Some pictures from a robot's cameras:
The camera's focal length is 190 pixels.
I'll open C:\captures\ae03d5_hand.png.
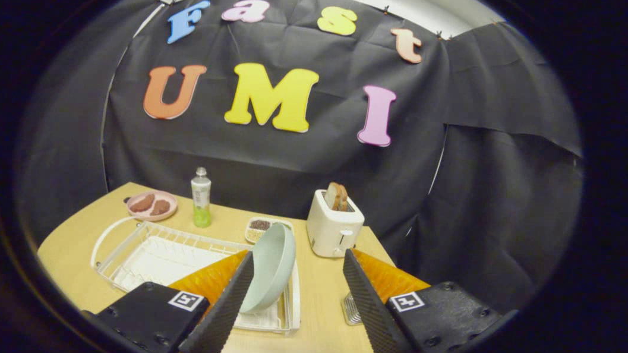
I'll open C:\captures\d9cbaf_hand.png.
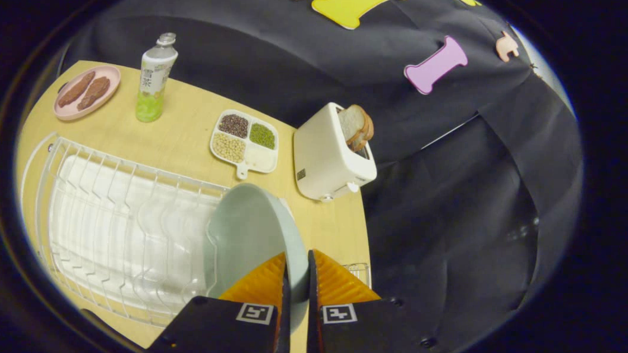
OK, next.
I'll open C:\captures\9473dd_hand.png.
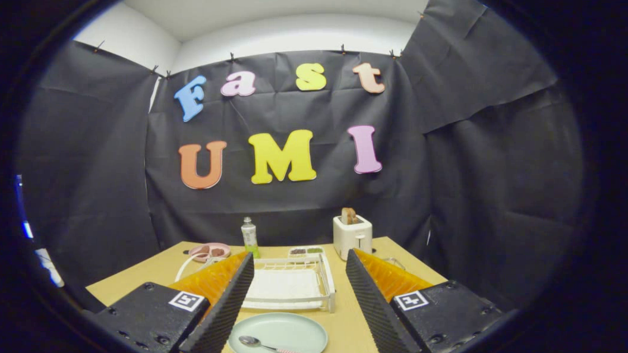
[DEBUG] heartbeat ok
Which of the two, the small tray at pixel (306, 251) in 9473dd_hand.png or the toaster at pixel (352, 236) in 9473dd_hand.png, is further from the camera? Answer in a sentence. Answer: Of the small tray at pixel (306, 251) in 9473dd_hand.png and the toaster at pixel (352, 236) in 9473dd_hand.png, the one sitting further away is the small tray.
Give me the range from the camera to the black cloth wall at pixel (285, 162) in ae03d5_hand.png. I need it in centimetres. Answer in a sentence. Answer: From the lens, the black cloth wall at pixel (285, 162) in ae03d5_hand.png is about 78.4 centimeters away.
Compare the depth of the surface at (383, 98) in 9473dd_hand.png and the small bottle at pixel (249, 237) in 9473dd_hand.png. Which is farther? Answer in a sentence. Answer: Out of the surface at (383, 98) in 9473dd_hand.png and the small bottle at pixel (249, 237) in 9473dd_hand.png, the one further from the camera is the surface at (383, 98) in 9473dd_hand.png.
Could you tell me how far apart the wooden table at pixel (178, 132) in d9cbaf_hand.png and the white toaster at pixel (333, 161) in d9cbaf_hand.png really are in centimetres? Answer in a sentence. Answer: Between the wooden table at pixel (178, 132) in d9cbaf_hand.png and the white toaster at pixel (333, 161) in d9cbaf_hand.png, the distance is 34.8 centimeters.
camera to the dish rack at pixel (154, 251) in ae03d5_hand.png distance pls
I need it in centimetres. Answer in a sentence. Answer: The camera sees the dish rack at pixel (154, 251) in ae03d5_hand.png at a depth of 32.0 centimeters.
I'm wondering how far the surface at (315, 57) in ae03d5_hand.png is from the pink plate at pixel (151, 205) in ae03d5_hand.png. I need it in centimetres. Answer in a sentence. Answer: distance from the pink plate at pixel (151, 205) in ae03d5_hand.png to the surface at (315, 57) in ae03d5_hand.png is roughly 96.7 centimeters
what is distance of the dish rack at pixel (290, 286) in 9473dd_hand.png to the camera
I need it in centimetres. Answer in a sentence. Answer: The dish rack at pixel (290, 286) in 9473dd_hand.png lies at roughly 47.7 centimeters from the camera.
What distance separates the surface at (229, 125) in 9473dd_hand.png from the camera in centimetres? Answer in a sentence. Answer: In camera coordinates, the surface at (229, 125) in 9473dd_hand.png has a depth of 100.5 centimeters.
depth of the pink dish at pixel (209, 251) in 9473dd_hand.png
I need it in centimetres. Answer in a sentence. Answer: The depth at the pink dish at pixel (209, 251) in 9473dd_hand.png is 71.1 centimeters.
